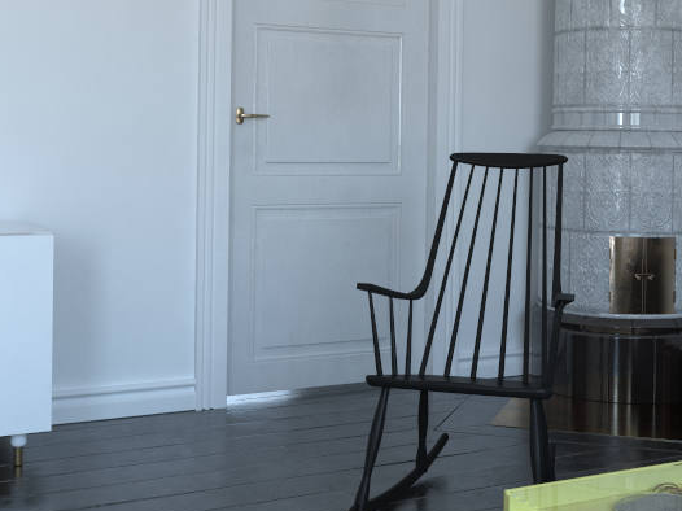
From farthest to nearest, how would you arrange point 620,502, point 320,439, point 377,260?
point 620,502 > point 377,260 > point 320,439

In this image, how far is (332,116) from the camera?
466cm

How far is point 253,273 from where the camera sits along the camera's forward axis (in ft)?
15.0

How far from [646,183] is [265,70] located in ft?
5.21

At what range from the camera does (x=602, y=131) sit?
4.57 meters

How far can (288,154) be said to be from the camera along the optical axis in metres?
4.59

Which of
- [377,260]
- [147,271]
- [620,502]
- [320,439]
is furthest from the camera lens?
[620,502]

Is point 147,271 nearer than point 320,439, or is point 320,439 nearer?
point 320,439

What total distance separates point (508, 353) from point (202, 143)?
5.54 ft

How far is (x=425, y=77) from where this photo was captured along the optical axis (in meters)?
4.84

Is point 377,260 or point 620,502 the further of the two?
point 620,502

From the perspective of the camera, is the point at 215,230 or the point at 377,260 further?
the point at 377,260

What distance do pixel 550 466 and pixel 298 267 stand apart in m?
1.58

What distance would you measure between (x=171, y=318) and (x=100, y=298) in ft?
0.93

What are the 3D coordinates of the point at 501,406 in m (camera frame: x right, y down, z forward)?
(0.63, 0.59, 4.53)

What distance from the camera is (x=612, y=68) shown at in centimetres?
453

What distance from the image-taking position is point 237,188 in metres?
4.51

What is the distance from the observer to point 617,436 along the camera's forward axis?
4.09 metres

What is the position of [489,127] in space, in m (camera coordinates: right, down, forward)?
(0.65, -0.56, 4.94)

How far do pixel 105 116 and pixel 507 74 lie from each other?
178 centimetres

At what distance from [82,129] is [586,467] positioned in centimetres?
212

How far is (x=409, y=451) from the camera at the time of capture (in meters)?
3.89

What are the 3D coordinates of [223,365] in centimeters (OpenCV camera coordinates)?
(-45, 41, 448)
